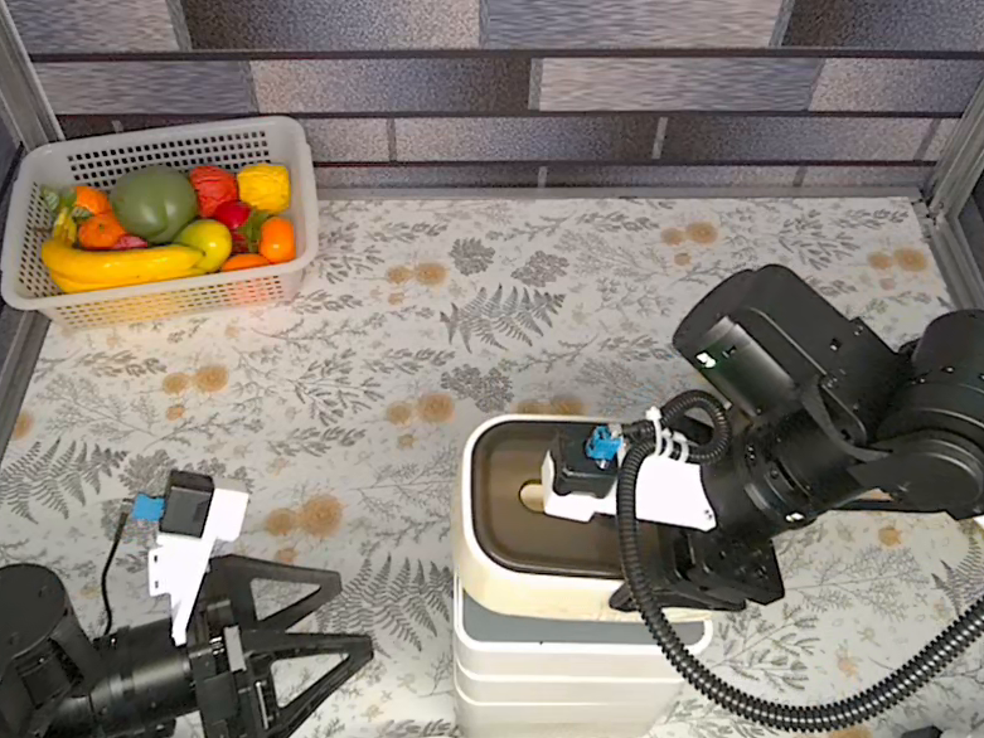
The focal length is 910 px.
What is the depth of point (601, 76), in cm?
114.1
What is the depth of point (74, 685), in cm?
49.9
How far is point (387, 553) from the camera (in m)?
0.92
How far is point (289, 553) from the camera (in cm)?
92.0
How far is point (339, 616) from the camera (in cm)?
87.9
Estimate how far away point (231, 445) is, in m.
1.00
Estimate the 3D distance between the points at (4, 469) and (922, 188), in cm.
121.5
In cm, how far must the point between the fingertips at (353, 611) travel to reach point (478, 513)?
10.5
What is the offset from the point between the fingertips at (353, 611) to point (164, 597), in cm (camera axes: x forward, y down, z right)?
-4.1, -2.3, -10.8
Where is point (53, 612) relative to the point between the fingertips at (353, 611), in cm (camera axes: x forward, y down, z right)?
-11.5, -4.1, -14.1
